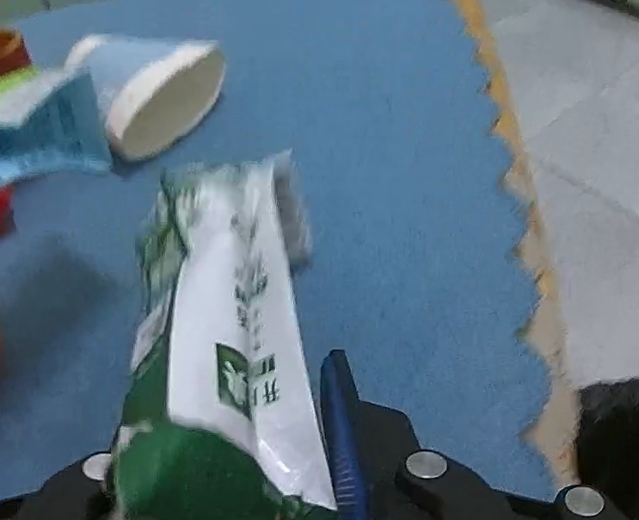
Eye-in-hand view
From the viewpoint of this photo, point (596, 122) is 114.6cm away.
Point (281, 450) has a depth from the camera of 8.5cm.
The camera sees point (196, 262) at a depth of 11.5cm.
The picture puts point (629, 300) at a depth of 78.7cm.
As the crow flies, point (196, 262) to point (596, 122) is 129.8cm.
